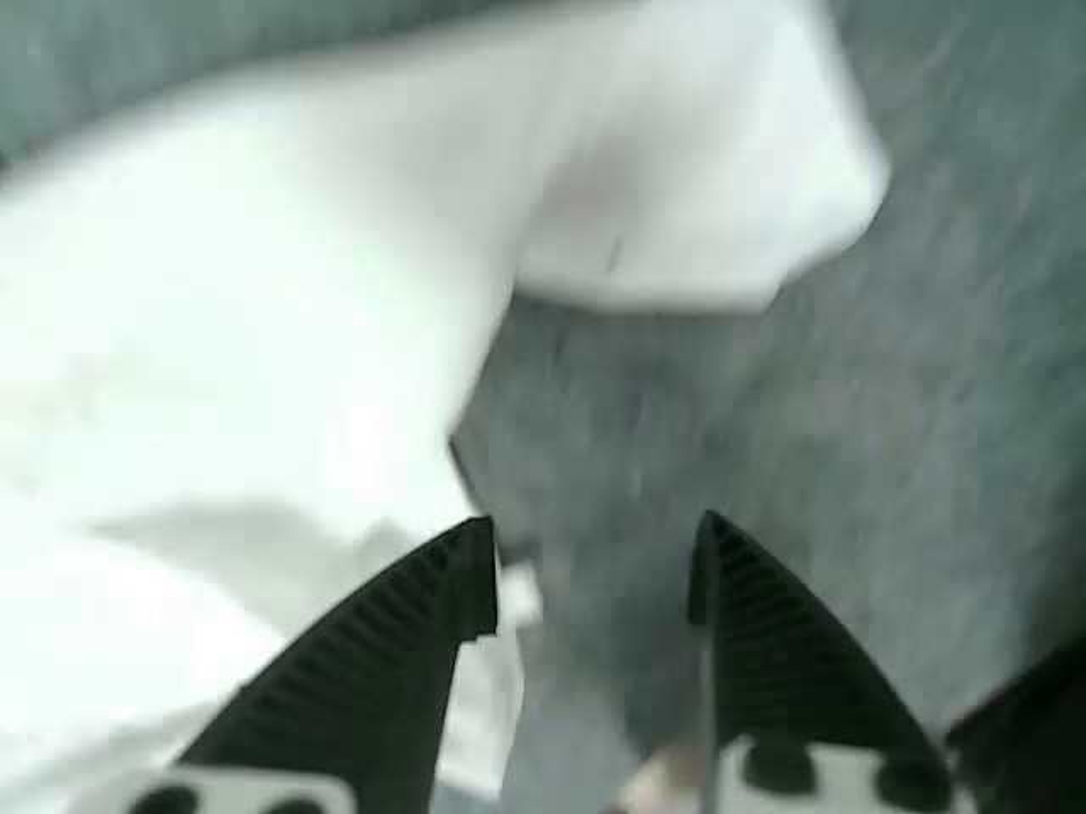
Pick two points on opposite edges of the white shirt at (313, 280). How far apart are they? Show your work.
Actual span: about 13.3 cm
Edges: (173, 96), (449, 459)
Apparent span = sqrt((449 - 173)^2 + (459 - 96)^2) = 456 px
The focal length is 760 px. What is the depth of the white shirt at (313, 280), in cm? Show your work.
Distance from the camera = focal length * actual span / apparent span = 760 * 13.3 / 456 = 22.2 cm
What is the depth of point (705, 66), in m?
0.214
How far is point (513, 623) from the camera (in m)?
0.250
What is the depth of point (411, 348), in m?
0.229
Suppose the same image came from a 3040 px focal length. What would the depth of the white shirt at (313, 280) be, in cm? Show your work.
Distance from the camera = focal length * actual span / apparent span = 3040 * 13.3 / 456 = 88.7 cm
